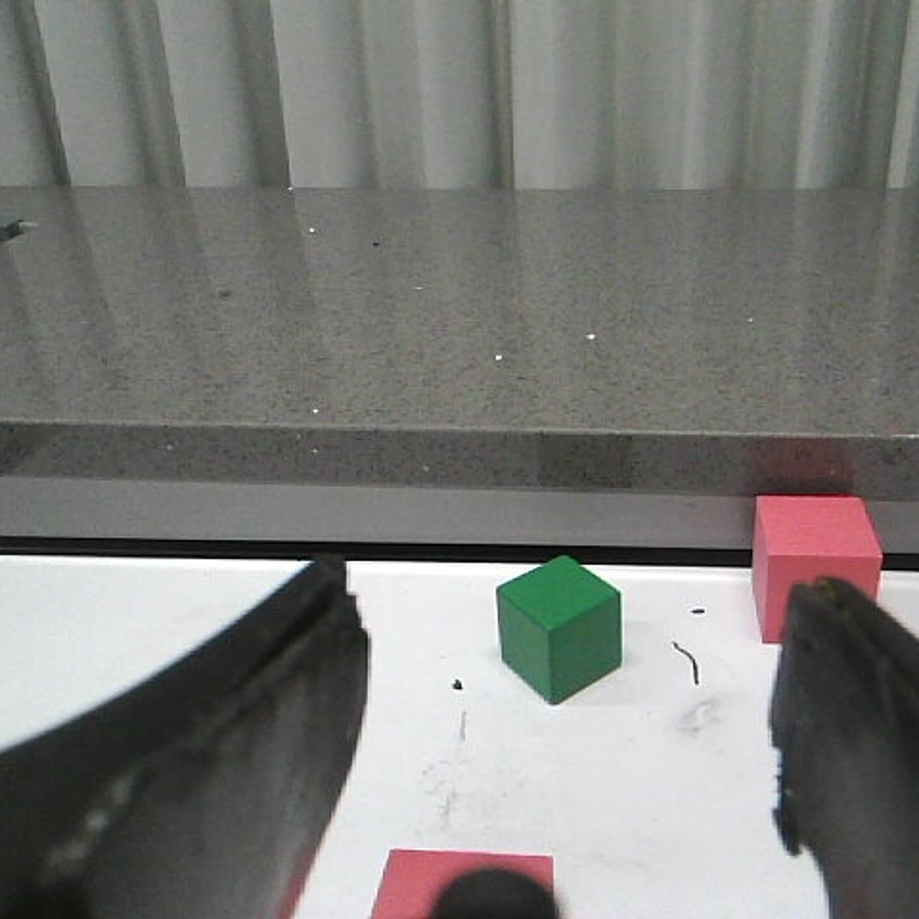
Operator: Scanning the photo from left to right, which object comes up first: the pink cube at pixel (808, 537) or the green cube at pixel (558, 613)?
Robot: the green cube
Operator: If you scanned the image starting at its left edge, which would you reach last, the pink cube at pixel (808, 537) or the green cube at pixel (558, 613)?
Robot: the pink cube
